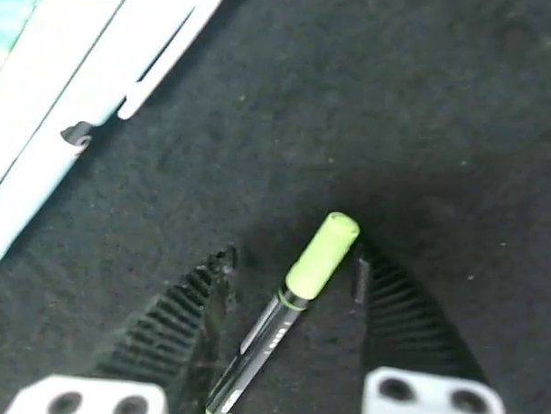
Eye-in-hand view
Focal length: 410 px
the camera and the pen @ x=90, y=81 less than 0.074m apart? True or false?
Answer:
False
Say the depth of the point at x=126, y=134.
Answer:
The camera is 11cm from the point at x=126, y=134.
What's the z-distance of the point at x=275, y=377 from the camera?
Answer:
Its depth is about 15cm.
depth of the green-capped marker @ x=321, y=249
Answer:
Around 12cm.
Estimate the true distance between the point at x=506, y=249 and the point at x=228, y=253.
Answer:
~8cm
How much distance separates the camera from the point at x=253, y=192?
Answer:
Maybe 11cm.
